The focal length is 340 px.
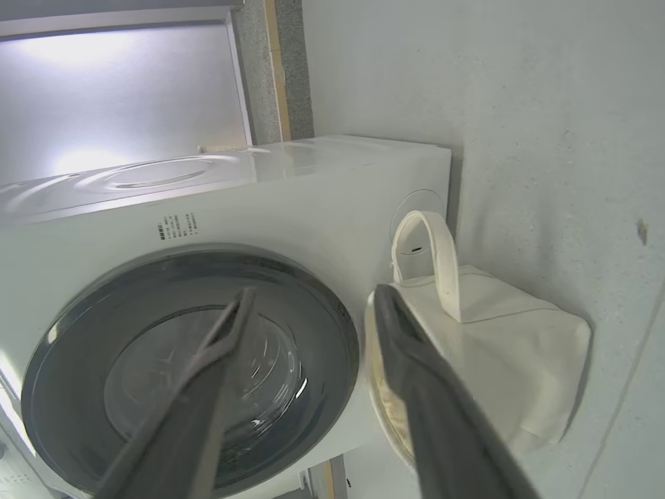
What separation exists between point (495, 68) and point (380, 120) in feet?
1.069

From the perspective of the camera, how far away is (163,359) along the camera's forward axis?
1.690 feet

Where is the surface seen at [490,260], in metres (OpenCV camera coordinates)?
(0.258, 0.017, 0.570)

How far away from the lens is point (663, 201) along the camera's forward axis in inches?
13.40

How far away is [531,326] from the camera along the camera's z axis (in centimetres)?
42.5

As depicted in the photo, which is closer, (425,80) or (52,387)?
(52,387)

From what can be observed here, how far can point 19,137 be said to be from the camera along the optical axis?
3.046 ft

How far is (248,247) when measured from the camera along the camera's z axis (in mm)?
449

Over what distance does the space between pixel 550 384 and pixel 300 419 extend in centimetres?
39.8

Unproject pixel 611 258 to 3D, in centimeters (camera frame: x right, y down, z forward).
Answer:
(32.0, 1.1, 39.9)

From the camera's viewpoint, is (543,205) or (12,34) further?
(12,34)

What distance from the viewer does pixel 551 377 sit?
0.431 m

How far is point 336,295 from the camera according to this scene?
0.556 meters

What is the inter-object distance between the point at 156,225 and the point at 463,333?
1.266ft

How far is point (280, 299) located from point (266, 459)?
13.41 inches

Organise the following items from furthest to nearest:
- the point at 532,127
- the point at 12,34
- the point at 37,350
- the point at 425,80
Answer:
the point at 12,34 > the point at 425,80 > the point at 532,127 > the point at 37,350

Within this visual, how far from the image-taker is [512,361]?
16.17 inches

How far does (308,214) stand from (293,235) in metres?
0.037

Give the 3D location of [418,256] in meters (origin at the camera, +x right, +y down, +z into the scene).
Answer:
(0.145, 0.012, 0.593)

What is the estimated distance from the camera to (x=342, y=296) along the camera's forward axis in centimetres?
56.2

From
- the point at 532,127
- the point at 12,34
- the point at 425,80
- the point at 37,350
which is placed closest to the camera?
the point at 37,350

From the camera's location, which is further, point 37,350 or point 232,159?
point 232,159

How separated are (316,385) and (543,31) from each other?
0.601 metres
